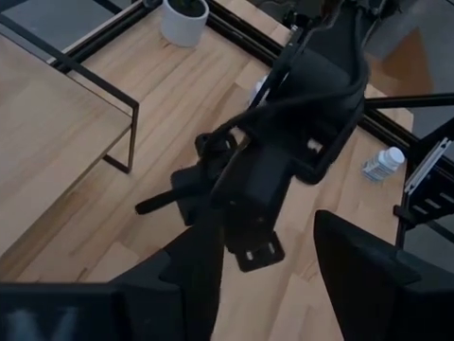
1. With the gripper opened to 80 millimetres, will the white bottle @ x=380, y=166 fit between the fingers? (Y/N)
Y
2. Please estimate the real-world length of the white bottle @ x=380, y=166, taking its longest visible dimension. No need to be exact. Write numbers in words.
ninety-two millimetres
